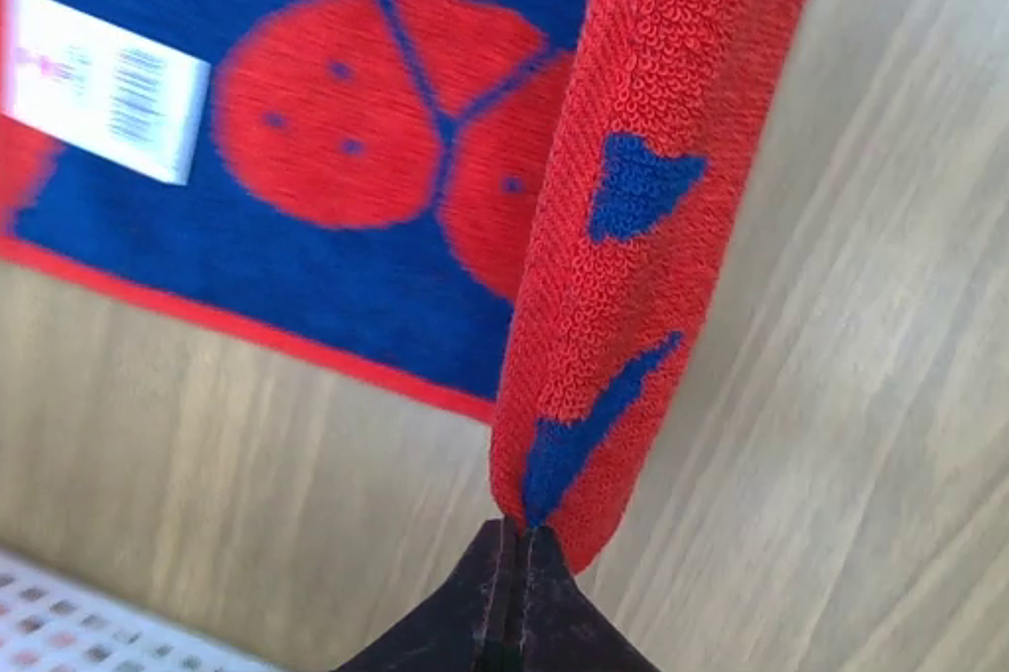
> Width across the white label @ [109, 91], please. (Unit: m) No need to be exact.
0.03 meters
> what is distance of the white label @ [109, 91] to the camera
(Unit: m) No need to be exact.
0.19 meters
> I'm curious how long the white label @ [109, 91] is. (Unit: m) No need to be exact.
0.05 meters
